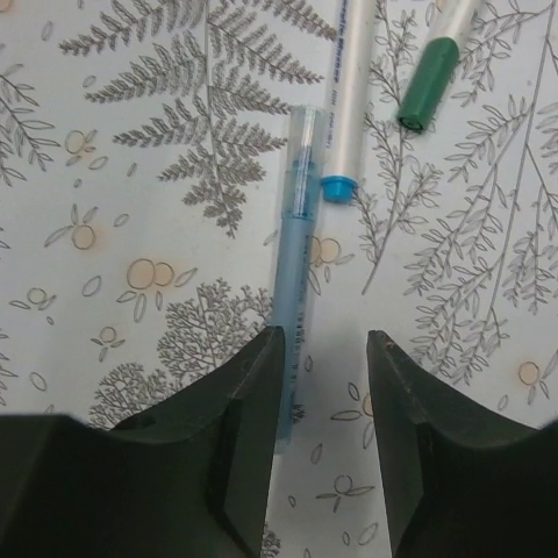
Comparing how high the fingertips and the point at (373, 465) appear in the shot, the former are higher.
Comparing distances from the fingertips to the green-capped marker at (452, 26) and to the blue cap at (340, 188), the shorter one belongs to the blue cap.
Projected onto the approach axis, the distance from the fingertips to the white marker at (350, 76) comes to 7 centimetres.
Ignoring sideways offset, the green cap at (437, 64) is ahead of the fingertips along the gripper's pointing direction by 8 centimetres.
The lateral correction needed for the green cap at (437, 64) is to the right.
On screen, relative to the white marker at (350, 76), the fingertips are lower.
